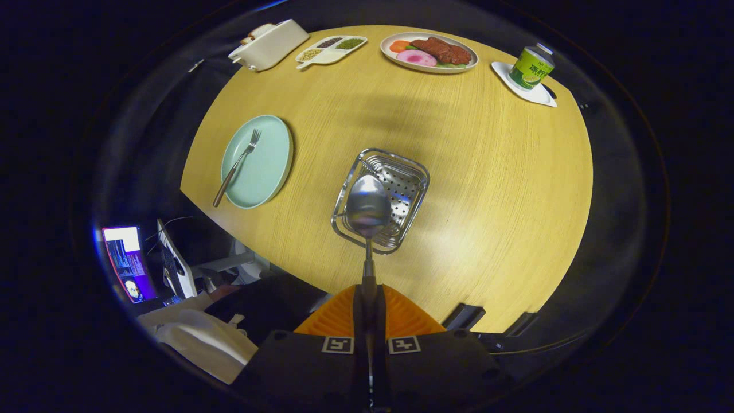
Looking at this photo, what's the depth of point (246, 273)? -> 137.9 cm
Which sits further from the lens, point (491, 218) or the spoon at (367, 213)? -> Point (491, 218)
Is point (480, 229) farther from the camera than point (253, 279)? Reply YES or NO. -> NO
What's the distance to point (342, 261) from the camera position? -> 29.5 cm
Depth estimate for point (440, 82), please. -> 23.8 cm
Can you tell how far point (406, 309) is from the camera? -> 10.2 cm
